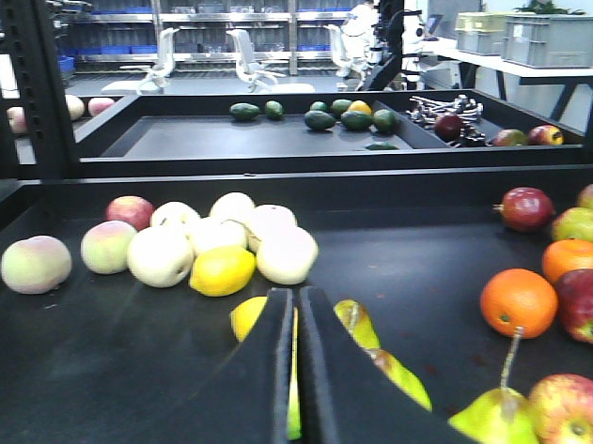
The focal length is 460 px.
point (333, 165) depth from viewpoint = 95.2 cm
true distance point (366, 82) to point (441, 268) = 210.0 cm
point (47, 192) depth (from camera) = 83.4 cm
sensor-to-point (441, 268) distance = 69.2 cm
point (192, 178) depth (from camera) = 83.8 cm
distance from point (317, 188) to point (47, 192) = 48.2 cm
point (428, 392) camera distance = 47.8 cm
